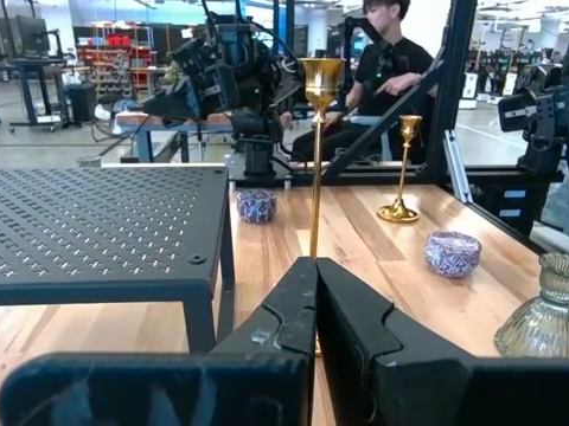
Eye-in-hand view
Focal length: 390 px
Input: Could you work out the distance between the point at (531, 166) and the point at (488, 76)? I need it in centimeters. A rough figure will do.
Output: roughly 318 cm
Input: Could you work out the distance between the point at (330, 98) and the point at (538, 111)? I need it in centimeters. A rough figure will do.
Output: roughly 57 cm
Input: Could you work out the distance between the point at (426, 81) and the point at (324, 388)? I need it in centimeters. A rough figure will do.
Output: roughly 60 cm
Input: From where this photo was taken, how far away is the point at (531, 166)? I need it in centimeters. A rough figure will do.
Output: roughly 79 cm
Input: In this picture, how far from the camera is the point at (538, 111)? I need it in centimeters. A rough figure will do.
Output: roughly 66 cm
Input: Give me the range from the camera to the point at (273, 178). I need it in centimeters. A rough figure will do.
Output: roughly 74 cm
